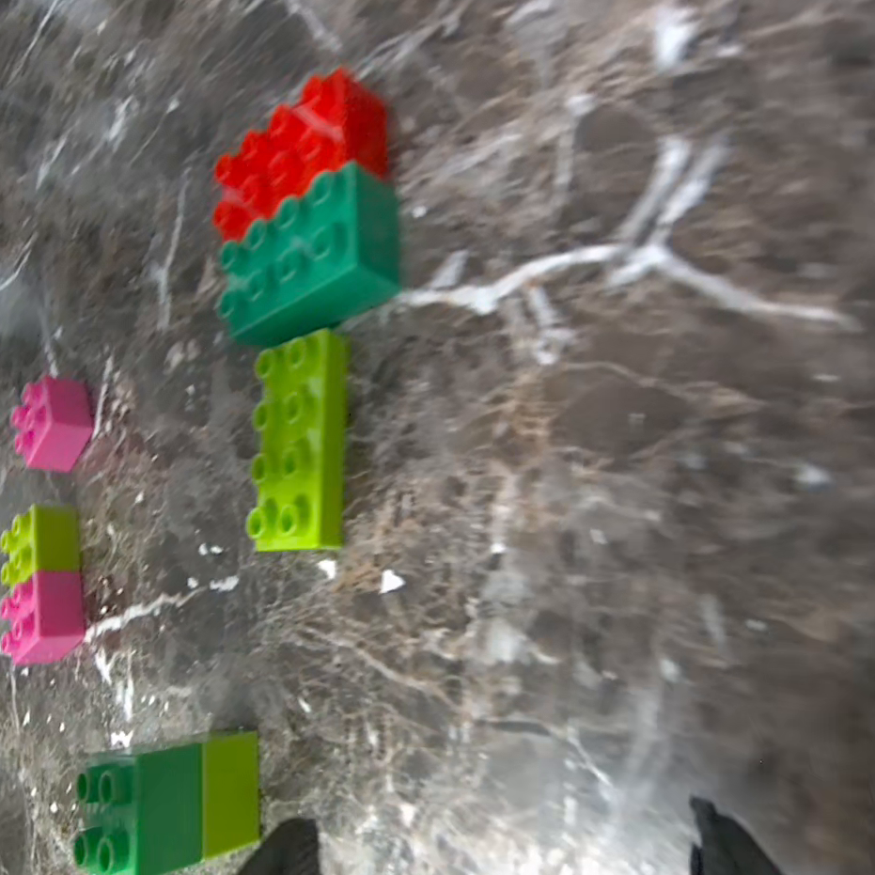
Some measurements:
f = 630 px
- With view-space z negative in front of the camera, would the long lime brick at column 297, row 471 or the pink brick at column 53, row 420 have a z of smaller magnitude? Answer the pink brick at column 53, row 420 or the long lime brick at column 297, row 471.
- The long lime brick
- Is the claim 'the pink brick at column 53, row 420 is nearer the camera than the long lime brick at column 297, row 471' false?
- Yes
- Does a leftward nudge carry the long lime brick at column 297, row 471 toward the centre or away from the centre of the image?
- Away from the centre
- Does moving the long lime brick at column 297, row 471 leftward, as the camera sees it, eat into the gap between it and the pink brick at column 53, row 420?
- Yes
- Pulling the pink brick at column 53, row 420 to centre it in the picture: is the leading edge its right or left side?
- Right
